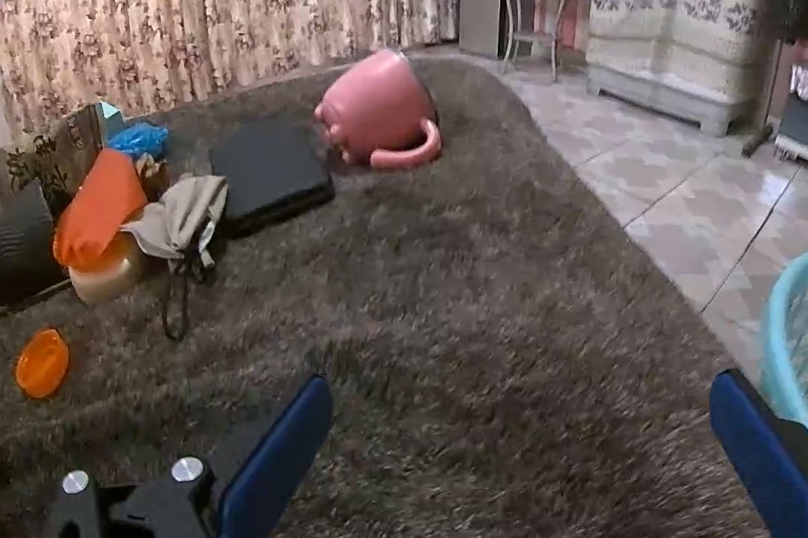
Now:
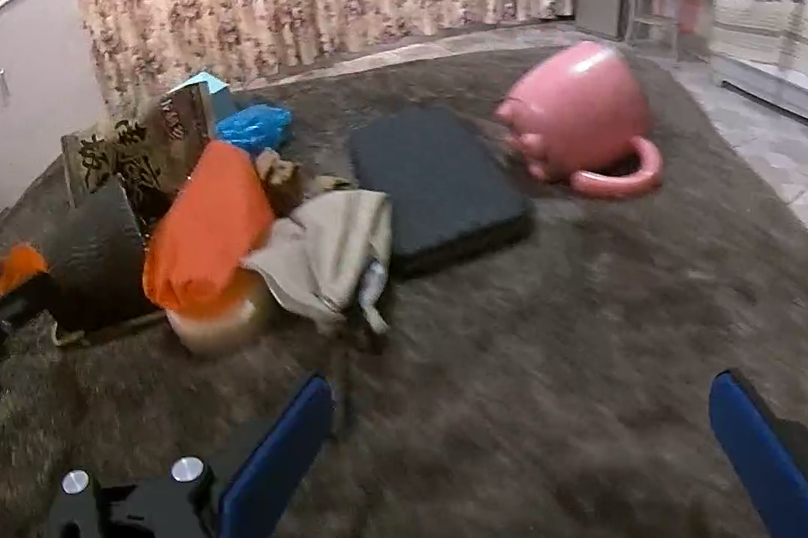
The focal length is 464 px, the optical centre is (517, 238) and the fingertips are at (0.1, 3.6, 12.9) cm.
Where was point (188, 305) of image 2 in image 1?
[84, 263]
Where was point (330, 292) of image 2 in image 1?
[176, 239]
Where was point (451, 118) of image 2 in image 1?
[291, 125]
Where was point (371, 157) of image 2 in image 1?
[223, 157]
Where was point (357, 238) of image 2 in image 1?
[199, 206]
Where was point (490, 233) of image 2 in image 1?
[297, 199]
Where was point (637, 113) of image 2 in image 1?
[420, 101]
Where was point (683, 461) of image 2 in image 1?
[408, 337]
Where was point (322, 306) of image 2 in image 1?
[170, 249]
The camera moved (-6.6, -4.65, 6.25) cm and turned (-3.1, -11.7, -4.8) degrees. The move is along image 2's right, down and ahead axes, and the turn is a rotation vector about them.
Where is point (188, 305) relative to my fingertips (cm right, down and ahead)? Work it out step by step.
Match in image 1: (84, 263)
Lens distortion: too large to triangulate
Estimated depth: about 16.5 cm
Right of the camera: about -14.5 cm
Down from the camera: about 2.9 cm
Offset = (right, down, depth) - fingertips = (-14.5, 2.9, 16.5) - (0.1, 3.6, 12.9) = (-14.6, -0.7, 3.6) cm
If I closed now, would that point be between the fingertips? no
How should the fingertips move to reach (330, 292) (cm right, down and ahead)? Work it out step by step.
Match in image 1: (176, 239)
Lens distortion: too large to triangulate
Estimated depth: about 17.4 cm
Right of the camera: about -7.5 cm
Down from the camera: about 2.2 cm
Offset = (right, down, depth) - fingertips = (-7.5, 2.2, 17.4) - (0.1, 3.6, 12.9) = (-7.6, -1.4, 4.5) cm
If I closed now, would that point be between the fingertips? no
